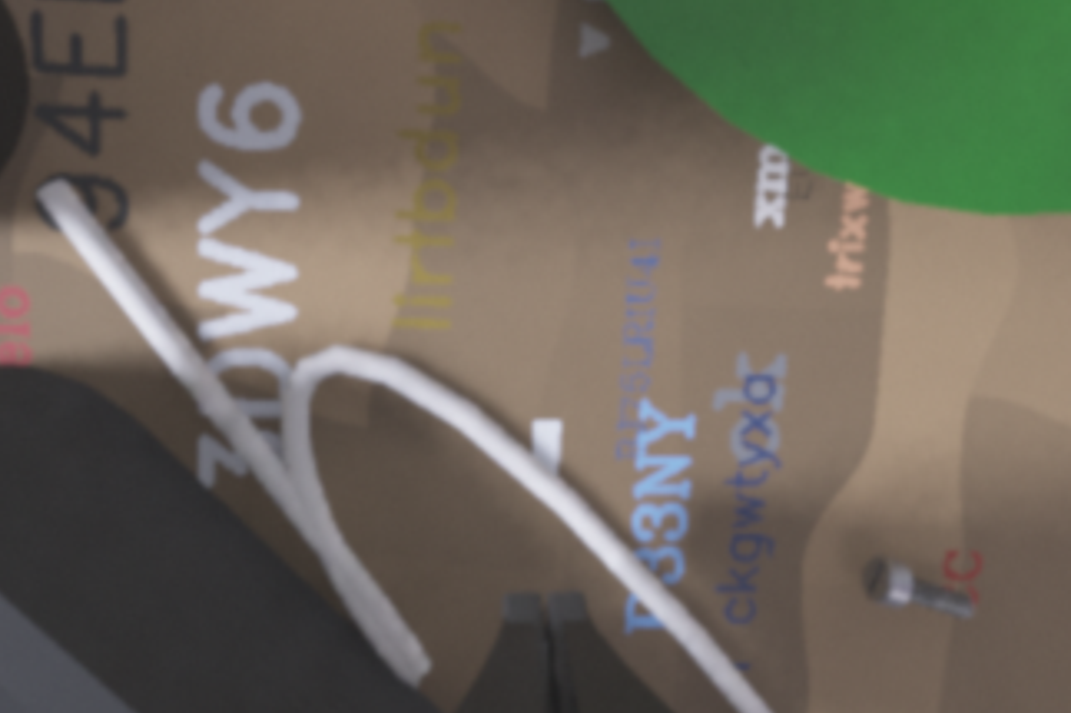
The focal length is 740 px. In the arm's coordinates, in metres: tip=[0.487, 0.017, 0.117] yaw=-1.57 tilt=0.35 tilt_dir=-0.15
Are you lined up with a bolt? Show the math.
Bolt: at (900, 588)
Spot straight below the gripper: (518, 534)
Error right in the picture ≈ 0.075 m
Error up in the picture ≈ -0.011 m
Picture right, in the arm's axes = (cos(yaw), sin(yaw)) = (cos(-1.57), sin(-1.57)) = (0.001, -1.000)
Picture up, in the arm's axes = (-sin(yaw), cos(yaw)) = (1.000, 0.001)
Move = error right * picture right + error up * picture up = 0.075 * (0.001, -1.000) + (-0.011) * (1.000, 0.001) = (-0.011, -0.075) m
Goal = tip + move = (0.487, 0.017) + (-0.011, -0.075) = (0.476, -0.058) m
Length of the move = sqrt((-0.011)^2 + (-0.075)^2) = 0.076 m
Lined up (within 0.02 m)? 0.076 >= 0.02, so no
